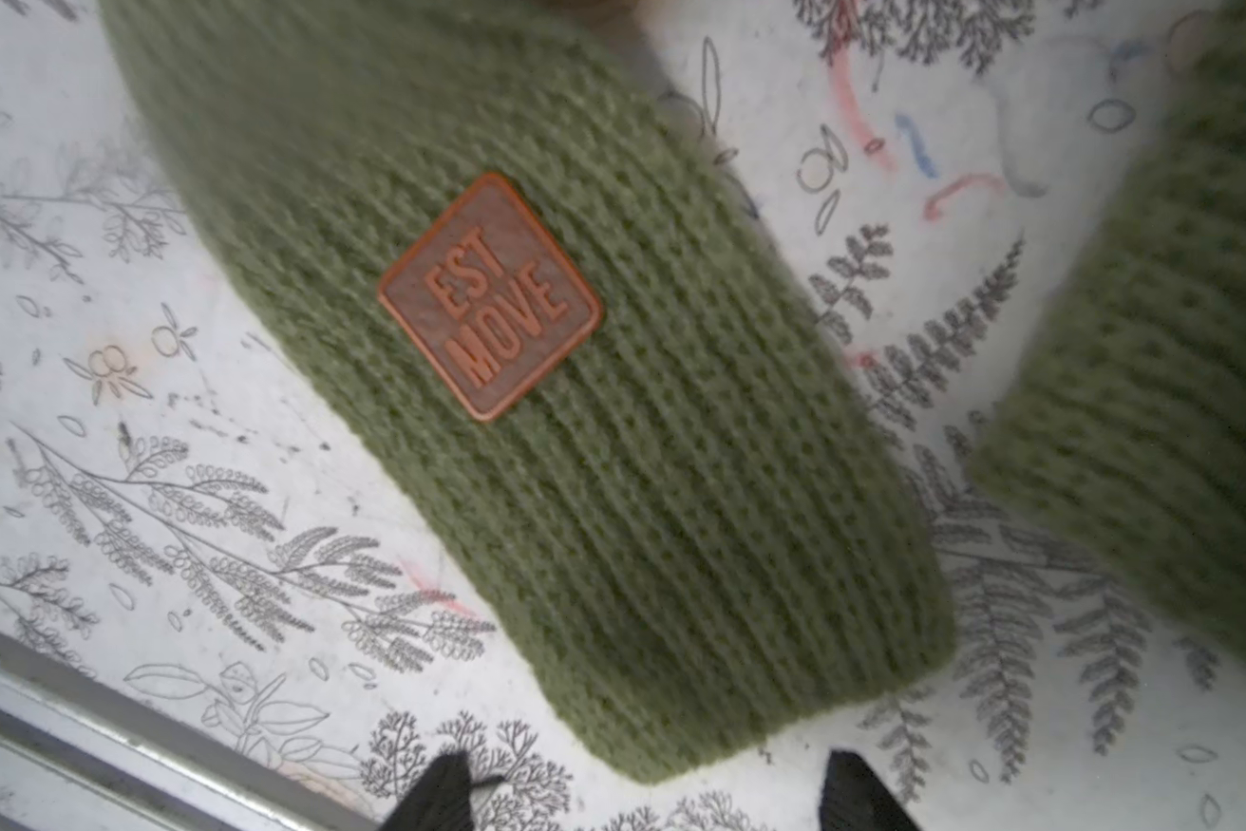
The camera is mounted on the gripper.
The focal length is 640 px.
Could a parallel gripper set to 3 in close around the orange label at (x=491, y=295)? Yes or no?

Yes.

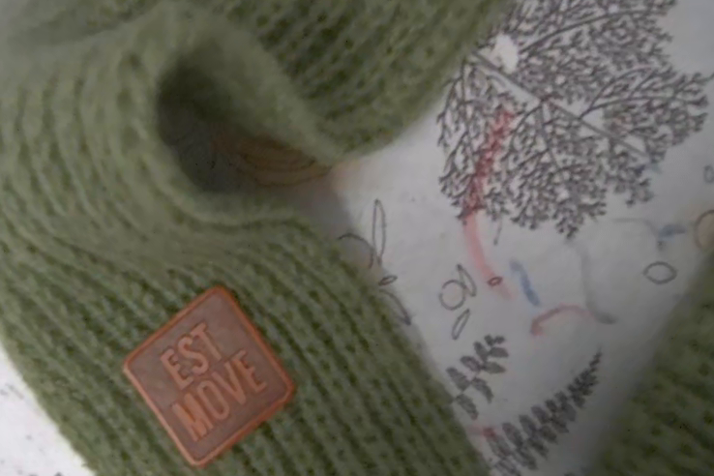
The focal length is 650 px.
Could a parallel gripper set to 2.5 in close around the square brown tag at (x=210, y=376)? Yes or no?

Yes.

